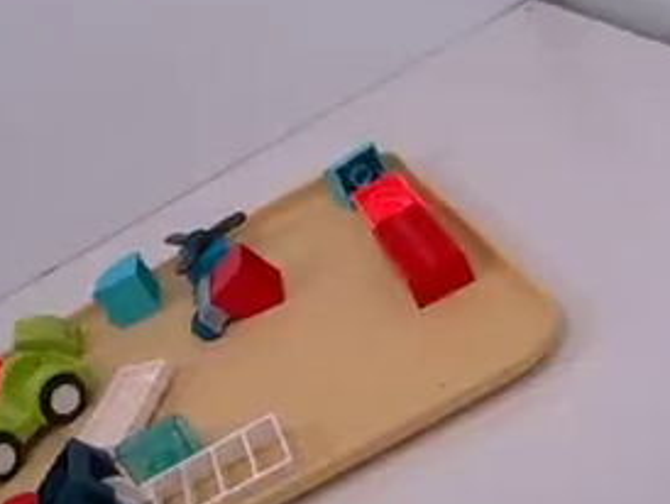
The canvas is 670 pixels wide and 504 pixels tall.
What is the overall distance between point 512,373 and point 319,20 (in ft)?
1.323

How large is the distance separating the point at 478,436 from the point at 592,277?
103 mm

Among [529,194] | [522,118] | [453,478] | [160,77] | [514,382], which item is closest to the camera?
[453,478]

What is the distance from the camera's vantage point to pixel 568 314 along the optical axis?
1.432 feet

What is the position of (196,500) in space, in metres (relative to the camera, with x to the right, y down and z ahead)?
(-0.061, 0.110, 0.417)

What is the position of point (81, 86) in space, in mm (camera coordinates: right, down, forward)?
(-187, -121, 702)

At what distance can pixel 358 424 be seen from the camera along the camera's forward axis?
16.88 inches

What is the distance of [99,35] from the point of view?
2.266 ft

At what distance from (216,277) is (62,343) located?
115mm

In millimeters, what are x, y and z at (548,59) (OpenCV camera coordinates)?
(145, -130, 669)

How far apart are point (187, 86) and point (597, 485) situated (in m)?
0.476

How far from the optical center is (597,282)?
44.6 cm

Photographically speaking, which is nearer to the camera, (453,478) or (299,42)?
(453,478)

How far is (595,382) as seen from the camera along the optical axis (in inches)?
15.50

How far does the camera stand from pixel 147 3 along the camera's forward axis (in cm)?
69.2

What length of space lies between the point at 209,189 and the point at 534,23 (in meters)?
0.275

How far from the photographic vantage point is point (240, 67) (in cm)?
72.9

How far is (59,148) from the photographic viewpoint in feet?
2.345

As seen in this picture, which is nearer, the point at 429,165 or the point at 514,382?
the point at 514,382

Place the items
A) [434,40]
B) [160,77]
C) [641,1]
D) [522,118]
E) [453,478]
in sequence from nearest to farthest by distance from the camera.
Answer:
[453,478], [522,118], [641,1], [160,77], [434,40]

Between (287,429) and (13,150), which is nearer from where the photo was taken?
(287,429)

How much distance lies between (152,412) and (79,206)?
28.4cm

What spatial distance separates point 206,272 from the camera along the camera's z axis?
22.99 inches
